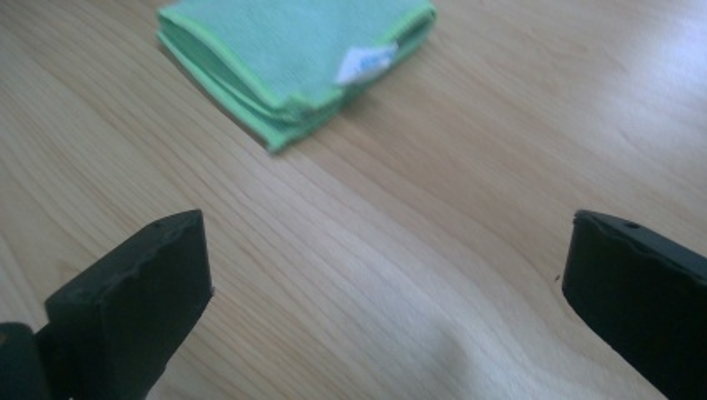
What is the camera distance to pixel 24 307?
0.477 ft

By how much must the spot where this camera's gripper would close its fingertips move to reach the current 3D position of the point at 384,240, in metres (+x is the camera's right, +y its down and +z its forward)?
(0.005, 0.012, 0.049)

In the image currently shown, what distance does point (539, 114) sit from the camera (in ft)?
0.654

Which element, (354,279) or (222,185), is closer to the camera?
(354,279)

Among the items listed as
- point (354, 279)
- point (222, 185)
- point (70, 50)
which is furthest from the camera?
point (70, 50)

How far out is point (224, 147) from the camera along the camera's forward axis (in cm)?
18.5

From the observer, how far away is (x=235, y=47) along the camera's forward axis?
19.3 cm

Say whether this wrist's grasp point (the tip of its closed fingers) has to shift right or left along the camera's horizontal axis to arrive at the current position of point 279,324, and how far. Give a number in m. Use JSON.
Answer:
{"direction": "left", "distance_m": 0.038}

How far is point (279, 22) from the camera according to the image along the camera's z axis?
7.95 inches

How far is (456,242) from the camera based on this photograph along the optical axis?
0.531 ft

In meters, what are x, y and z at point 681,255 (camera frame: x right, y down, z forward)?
(0.060, 0.010, 0.066)

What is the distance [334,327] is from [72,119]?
0.179 metres

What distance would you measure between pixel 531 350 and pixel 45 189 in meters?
0.228

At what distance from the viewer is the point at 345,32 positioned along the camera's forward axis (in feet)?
0.658

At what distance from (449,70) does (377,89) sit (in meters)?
0.046

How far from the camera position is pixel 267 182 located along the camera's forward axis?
0.175 m

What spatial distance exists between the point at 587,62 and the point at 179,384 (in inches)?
10.75

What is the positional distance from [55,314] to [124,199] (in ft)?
0.439

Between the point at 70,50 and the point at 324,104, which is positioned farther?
the point at 70,50

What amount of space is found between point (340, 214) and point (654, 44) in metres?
0.233

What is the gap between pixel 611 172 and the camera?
0.181 m

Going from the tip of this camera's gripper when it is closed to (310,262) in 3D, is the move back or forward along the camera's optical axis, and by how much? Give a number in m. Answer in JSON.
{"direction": "forward", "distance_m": 0.044}

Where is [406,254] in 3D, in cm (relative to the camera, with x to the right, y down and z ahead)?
(2.3, 2.4, 15.9)

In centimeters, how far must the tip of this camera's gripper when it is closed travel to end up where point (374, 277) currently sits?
4.9

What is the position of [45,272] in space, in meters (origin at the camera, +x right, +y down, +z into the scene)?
(-0.130, 0.031, 0.152)

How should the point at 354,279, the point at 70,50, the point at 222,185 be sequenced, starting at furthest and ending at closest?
the point at 70,50 → the point at 222,185 → the point at 354,279
